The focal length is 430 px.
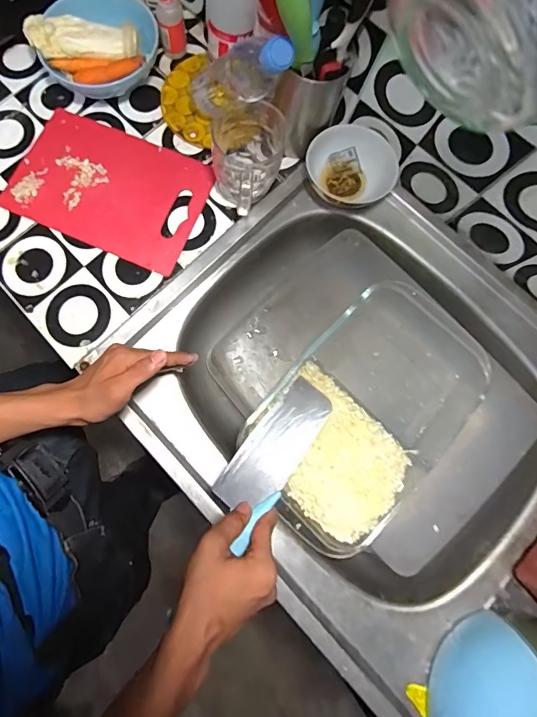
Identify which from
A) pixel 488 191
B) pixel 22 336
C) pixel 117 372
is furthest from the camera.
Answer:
pixel 22 336

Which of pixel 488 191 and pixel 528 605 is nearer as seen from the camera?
pixel 488 191

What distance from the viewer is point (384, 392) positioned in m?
0.548

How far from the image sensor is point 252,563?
0.411 m

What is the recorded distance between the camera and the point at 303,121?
532mm

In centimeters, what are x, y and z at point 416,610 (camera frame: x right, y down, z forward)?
(15.9, 27.0, 57.6)

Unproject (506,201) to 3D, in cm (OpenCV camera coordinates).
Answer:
(27.5, -19.3, 52.3)

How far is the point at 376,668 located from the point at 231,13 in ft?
2.609

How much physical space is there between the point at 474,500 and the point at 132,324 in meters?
0.449

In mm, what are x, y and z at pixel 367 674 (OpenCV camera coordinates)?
(97, 322, 548)

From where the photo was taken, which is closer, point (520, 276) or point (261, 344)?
point (261, 344)

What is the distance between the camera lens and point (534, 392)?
0.607 meters

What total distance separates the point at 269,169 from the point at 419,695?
1.991 feet

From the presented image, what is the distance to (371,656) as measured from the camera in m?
0.551

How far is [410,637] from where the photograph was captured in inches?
22.18

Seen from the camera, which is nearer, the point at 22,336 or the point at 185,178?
the point at 185,178

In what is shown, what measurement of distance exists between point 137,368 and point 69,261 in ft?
0.815

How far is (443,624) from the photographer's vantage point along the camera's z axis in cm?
57.3

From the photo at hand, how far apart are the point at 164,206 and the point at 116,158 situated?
0.101 meters

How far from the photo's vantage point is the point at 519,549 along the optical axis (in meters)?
0.586

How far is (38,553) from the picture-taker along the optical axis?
39.4 centimetres

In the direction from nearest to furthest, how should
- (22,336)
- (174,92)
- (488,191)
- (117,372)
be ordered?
(117,372), (488,191), (174,92), (22,336)

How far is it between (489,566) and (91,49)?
2.715 ft
